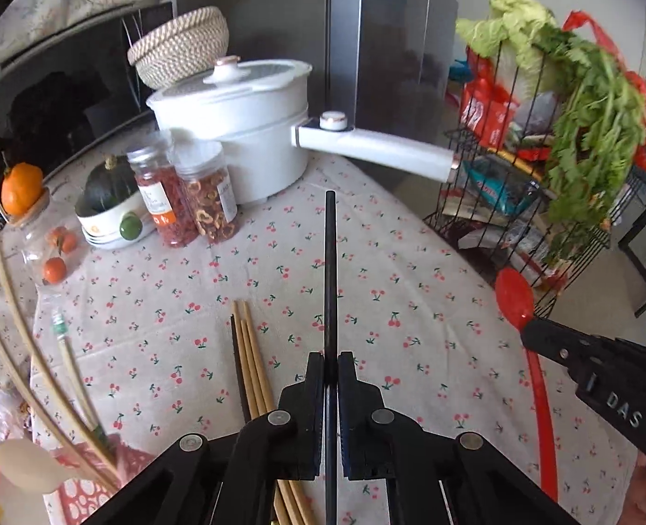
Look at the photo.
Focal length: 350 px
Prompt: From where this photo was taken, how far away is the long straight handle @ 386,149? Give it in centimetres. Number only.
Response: 32.0

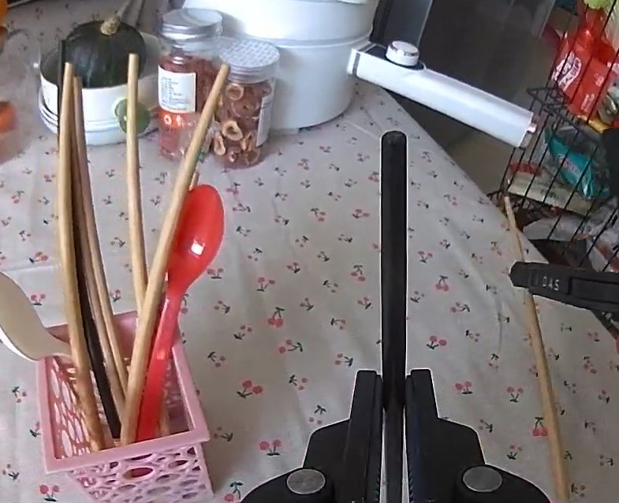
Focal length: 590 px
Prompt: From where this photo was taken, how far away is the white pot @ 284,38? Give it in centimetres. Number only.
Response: 44.3

